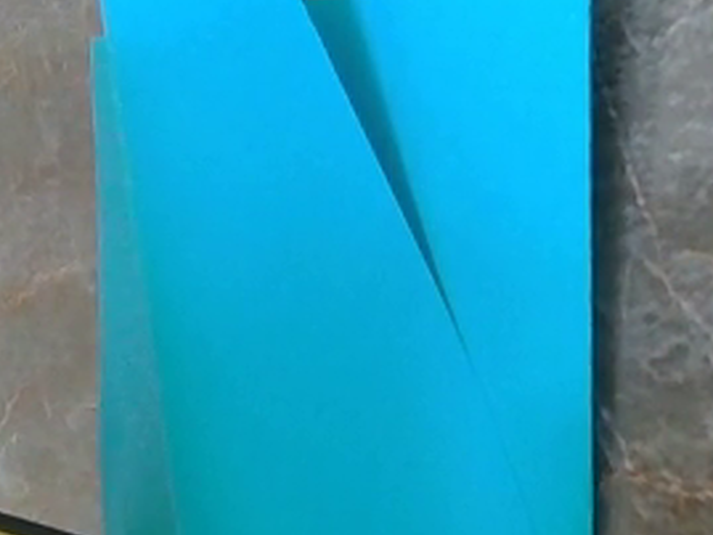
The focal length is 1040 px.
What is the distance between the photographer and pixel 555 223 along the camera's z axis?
0.087m

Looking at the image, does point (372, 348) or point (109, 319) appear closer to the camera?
point (372, 348)

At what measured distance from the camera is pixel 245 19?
11.3 centimetres

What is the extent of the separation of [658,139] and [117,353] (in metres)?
0.096

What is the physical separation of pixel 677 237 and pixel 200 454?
0.064 metres

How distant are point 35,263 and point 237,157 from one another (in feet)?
0.246

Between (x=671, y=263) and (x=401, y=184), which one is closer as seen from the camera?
(x=671, y=263)

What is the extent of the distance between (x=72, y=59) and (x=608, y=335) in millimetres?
104

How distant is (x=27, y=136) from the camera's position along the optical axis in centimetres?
17.6

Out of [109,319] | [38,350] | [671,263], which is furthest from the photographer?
[38,350]

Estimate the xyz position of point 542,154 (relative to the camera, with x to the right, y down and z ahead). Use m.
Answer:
(0.016, -0.009, 0.088)

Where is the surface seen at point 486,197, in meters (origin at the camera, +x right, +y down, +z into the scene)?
(0.012, -0.006, 0.093)

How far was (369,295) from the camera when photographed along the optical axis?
101 millimetres

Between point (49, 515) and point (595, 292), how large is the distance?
0.406ft

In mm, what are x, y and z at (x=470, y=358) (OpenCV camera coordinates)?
(10, 8, 94)

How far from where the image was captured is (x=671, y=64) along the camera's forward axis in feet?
0.258

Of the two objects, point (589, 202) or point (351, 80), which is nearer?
point (589, 202)

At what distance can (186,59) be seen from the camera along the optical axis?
117mm

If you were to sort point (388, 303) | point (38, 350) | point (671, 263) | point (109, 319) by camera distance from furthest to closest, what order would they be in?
1. point (38, 350)
2. point (109, 319)
3. point (388, 303)
4. point (671, 263)

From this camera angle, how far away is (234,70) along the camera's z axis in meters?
0.113

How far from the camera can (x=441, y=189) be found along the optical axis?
0.097 meters

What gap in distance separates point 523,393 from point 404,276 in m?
0.017

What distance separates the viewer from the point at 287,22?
109 mm
